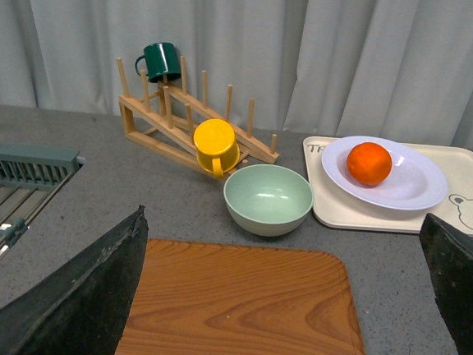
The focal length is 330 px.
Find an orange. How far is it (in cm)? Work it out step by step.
Pixel: (369, 161)
Edges: (351, 149), (386, 176)
Apparent size = √((386 − 351)² + (176 − 149)²) = 44 px
Physical size ≈ 7.7 cm
Distance = focal length × physical size ÷ apparent size = 330 × 7.7 ÷ 44 = 57.8 cm
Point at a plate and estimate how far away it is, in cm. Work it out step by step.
Pixel: (416, 186)
Edges: (322, 152), (446, 194)
Apparent size = √((446 − 322)² + (194 − 152)²) = 131 px
Physical size ≈ 22.8 cm
Distance = focal length × physical size ÷ apparent size = 330 × 22.8 ÷ 131 = 57.4 cm
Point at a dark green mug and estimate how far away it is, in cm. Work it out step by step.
Pixel: (161, 57)
Edges: (154, 44), (159, 79)
Apparent size = √((159 − 154)² + (79 − 44)²) = 35 px
Physical size ≈ 7.4 cm
Distance = focal length × physical size ÷ apparent size = 330 × 7.4 ÷ 35 = 69.8 cm
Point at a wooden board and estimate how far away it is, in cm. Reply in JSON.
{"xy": [208, 297], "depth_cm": 39.2}
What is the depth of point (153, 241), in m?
0.464
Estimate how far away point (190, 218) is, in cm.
51.7
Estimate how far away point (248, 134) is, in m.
0.672
